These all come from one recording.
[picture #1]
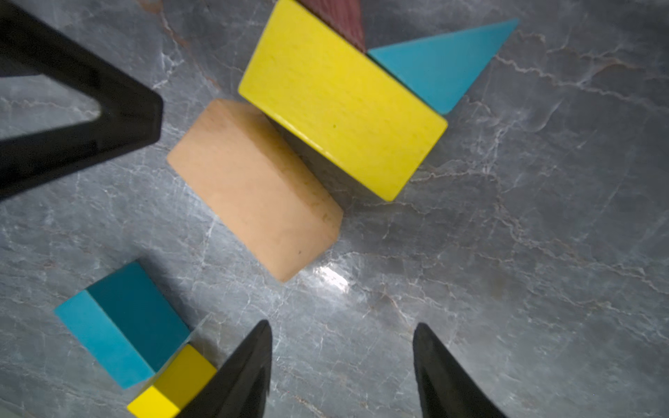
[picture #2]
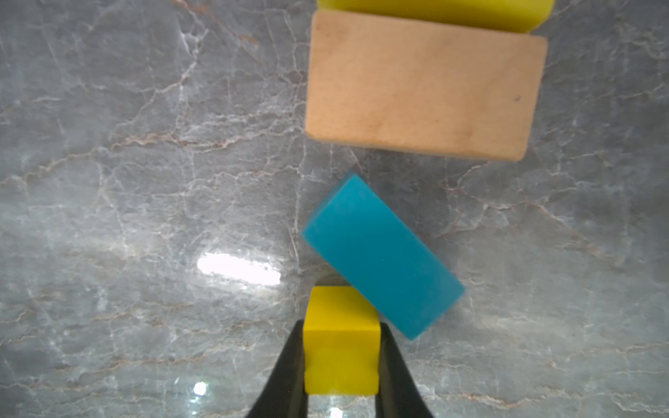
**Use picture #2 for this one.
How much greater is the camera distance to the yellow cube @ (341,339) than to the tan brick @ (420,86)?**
about 0.020 metres

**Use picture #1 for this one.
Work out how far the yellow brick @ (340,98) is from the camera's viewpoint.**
about 0.071 metres

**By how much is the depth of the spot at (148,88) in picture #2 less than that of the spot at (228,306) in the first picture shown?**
0.045 metres

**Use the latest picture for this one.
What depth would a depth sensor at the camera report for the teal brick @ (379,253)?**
about 0.071 metres

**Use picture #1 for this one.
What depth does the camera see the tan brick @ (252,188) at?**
about 0.081 metres

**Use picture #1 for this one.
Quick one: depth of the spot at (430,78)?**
about 0.068 metres

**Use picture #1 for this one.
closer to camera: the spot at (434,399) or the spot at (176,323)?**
the spot at (434,399)

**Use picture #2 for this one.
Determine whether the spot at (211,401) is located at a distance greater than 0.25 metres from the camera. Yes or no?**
no

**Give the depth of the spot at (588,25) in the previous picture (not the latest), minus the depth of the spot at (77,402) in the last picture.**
-0.023 metres

